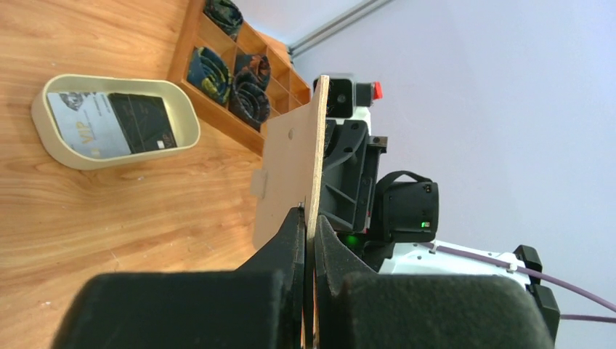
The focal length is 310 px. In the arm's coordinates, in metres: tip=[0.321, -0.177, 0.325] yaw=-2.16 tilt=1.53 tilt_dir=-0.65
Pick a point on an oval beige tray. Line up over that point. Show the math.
Oval beige tray: pixel (161, 89)
Spot straight below the gripper: (52, 303)
Offset right in the image ≈ -0.003 m
Offset up in the image ≈ 0.296 m
Image right, in the arm's axes = (cos(yaw), sin(yaw)) = (cos(-2.16), sin(-2.16)) = (-0.556, -0.831)
Image up, in the arm's axes = (-sin(yaw), cos(yaw)) = (0.831, -0.556)
Move = offset right × image right + offset up × image up = -0.003 × (-0.556, -0.831) + 0.296 × (0.831, -0.556) = (0.248, -0.162) m
Target = tip + move = (0.321, -0.177) + (0.248, -0.162) = (0.569, -0.339) m
Length of the move = √(0.248² + (-0.162)²) = 0.296 m
Lined up before moving (within 0.02 m)? 0.296 ≥ 0.02, so no
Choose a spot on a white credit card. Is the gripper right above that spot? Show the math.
White credit card: pixel (86, 120)
Spot straight below the gripper: (52, 303)
Offset right in the image ≈ -0.058 m (measured in the arm's xy plane; from this camera angle, the point appears right of the landing spot)
Offset up in the image ≈ 0.195 m
Image right, in the arm's axes = (cos(yaw), sin(yaw)) = (cos(-2.16), sin(-2.16)) = (-0.556, -0.831)
Image up, in the arm's axes = (-sin(yaw), cos(yaw)) = (0.831, -0.556)
Move = offset right × image right + offset up × image up = -0.058 × (-0.556, -0.831) + 0.195 × (0.831, -0.556) = (0.194, -0.060) m
Target = tip + move = (0.321, -0.177) + (0.194, -0.060) = (0.515, -0.237) m
Length of the move = √(0.194² + (-0.060)²) = 0.203 m
Lined up (within 0.02 m)? 0.203 ≥ 0.02, so no
